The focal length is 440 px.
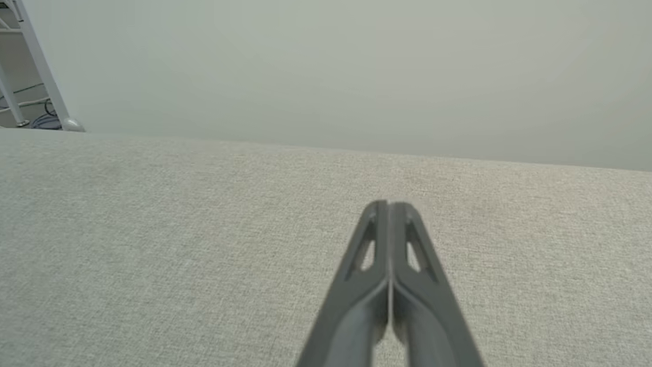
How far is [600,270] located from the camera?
28.4 centimetres

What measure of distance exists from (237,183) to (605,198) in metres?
0.327

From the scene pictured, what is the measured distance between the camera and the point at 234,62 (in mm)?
692

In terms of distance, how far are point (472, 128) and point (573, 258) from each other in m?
0.370

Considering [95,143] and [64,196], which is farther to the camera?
[95,143]

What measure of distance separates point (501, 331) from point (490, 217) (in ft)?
0.371

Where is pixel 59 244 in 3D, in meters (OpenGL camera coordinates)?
(-0.198, -0.046, -0.348)

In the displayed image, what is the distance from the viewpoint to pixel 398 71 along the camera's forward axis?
2.041 ft

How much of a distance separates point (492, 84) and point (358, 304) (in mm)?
585

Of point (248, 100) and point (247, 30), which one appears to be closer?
point (247, 30)

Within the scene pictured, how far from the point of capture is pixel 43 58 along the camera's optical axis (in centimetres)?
80.1

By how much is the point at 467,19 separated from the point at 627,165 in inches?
12.79

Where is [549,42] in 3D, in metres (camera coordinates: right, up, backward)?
(0.290, 0.184, -0.538)

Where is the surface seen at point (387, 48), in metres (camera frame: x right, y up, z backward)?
(0.087, 0.191, -0.608)

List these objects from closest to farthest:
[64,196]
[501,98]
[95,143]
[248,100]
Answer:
[64,196]
[95,143]
[501,98]
[248,100]

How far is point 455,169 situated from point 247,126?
436 millimetres

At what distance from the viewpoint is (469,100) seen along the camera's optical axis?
616 mm

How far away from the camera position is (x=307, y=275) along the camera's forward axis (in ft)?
0.979

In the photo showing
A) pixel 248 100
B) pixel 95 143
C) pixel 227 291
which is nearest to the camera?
pixel 227 291

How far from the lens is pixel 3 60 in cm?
210.0

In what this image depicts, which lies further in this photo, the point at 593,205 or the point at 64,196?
the point at 64,196

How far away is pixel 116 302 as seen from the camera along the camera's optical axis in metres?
0.294

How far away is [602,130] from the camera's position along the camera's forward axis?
58.1cm
